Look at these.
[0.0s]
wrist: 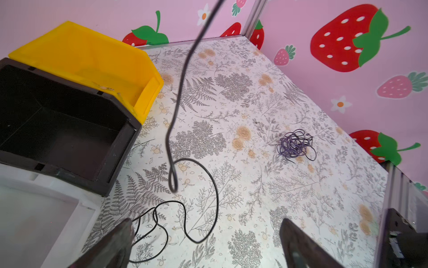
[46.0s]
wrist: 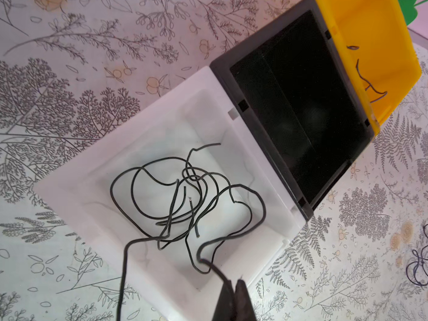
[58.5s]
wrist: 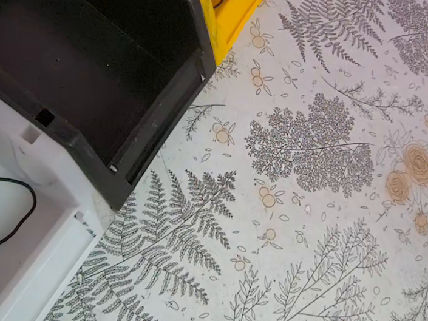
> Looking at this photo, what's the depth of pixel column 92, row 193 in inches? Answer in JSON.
{"estimate_in": 8.9}
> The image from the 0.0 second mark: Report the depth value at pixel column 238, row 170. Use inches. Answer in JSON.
{"estimate_in": 12.7}
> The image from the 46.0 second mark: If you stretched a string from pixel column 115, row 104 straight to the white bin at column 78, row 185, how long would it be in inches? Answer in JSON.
{"estimate_in": 3.8}
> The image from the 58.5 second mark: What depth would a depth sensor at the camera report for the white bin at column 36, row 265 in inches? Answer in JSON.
{"estimate_in": 8.6}
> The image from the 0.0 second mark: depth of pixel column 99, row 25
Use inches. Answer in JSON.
{"estimate_in": 13.8}
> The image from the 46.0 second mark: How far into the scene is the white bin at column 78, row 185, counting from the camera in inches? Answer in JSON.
{"estimate_in": 4.8}
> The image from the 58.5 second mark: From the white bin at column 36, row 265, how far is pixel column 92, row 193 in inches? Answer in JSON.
{"estimate_in": 1.6}
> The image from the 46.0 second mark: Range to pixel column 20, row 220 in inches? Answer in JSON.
{"estimate_in": 6.9}
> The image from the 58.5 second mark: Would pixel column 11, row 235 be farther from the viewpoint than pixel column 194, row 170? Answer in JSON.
{"estimate": false}
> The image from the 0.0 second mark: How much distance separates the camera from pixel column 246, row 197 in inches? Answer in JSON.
{"estimate_in": 11.7}
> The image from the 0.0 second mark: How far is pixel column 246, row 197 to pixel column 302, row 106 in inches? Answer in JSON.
{"estimate_in": 16.0}
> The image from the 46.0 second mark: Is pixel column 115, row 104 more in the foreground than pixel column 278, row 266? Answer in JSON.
{"estimate": true}
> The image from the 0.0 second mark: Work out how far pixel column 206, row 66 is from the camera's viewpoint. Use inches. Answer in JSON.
{"estimate_in": 18.3}
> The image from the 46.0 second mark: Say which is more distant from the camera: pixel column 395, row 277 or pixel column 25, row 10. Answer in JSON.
{"estimate": "pixel column 395, row 277"}
